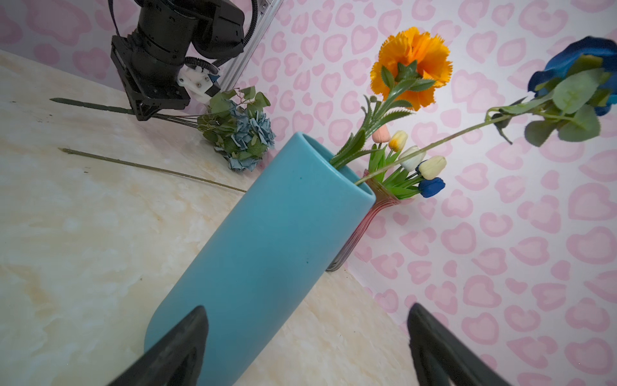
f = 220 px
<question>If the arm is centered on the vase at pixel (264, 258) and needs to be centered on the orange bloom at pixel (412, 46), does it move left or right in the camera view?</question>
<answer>right</answer>
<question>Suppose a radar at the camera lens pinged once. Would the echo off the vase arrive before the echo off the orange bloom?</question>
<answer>yes</answer>
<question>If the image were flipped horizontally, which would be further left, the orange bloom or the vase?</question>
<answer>the orange bloom</answer>
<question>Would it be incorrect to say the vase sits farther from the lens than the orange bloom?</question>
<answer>yes</answer>
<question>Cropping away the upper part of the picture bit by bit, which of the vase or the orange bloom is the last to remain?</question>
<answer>the vase</answer>
